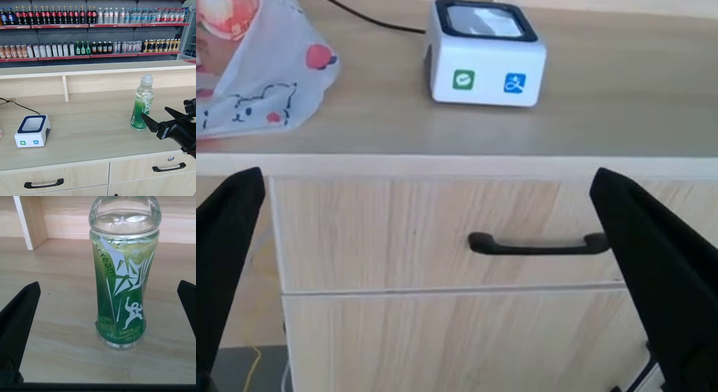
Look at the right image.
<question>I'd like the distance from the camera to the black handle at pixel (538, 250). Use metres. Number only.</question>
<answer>0.380</answer>
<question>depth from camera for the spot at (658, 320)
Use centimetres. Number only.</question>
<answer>10.5</answer>
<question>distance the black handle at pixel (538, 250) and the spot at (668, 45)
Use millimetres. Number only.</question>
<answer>461</answer>
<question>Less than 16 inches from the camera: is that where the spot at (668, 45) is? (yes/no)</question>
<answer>no</answer>
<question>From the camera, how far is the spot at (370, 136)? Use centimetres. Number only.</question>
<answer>32.4</answer>
